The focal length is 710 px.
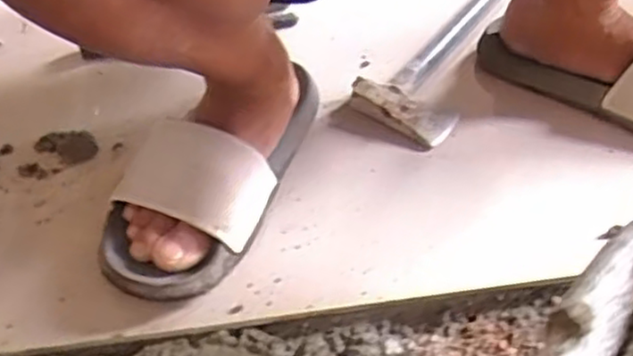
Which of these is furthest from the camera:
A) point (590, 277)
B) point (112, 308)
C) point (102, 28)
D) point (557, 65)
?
point (557, 65)

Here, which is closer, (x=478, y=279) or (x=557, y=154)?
(x=478, y=279)

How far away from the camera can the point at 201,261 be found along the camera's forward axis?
1.659 ft

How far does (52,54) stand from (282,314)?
1.360ft

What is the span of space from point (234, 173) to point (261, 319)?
0.359ft

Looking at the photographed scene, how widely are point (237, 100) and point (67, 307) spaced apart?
0.19 metres

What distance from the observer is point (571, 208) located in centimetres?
55.6

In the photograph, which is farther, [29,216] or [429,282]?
[29,216]

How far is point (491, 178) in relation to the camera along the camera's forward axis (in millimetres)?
578

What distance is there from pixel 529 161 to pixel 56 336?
38.9cm

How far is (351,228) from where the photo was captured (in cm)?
54.4

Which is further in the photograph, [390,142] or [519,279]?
[390,142]

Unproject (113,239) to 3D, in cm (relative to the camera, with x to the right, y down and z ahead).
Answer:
(-14.8, 4.5, 52.7)

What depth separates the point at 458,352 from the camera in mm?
490

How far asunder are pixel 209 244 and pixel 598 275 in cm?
28.5

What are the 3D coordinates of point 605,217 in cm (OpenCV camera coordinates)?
(22.5, 3.0, 54.6)

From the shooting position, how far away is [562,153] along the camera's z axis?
592 mm

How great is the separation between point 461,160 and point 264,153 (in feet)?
0.55

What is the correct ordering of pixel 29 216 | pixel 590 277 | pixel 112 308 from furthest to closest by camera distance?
pixel 29 216
pixel 112 308
pixel 590 277

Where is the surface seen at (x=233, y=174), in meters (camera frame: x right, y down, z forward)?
(-0.061, -0.002, 0.527)

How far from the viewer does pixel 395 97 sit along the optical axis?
643 millimetres

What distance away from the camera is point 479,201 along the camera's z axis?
22.05 inches

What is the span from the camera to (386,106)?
63.1 centimetres
